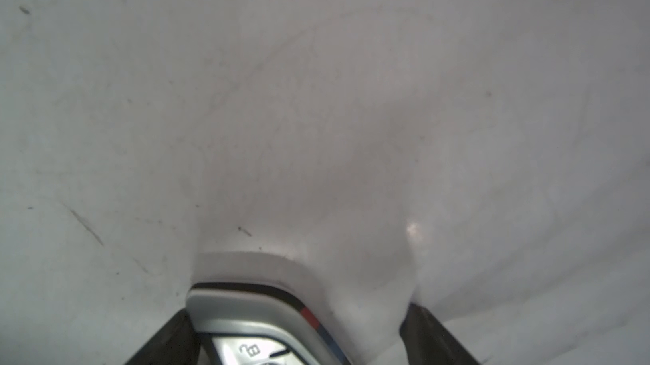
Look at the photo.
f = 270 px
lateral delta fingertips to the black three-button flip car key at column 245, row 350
Around 19 mm to the left.
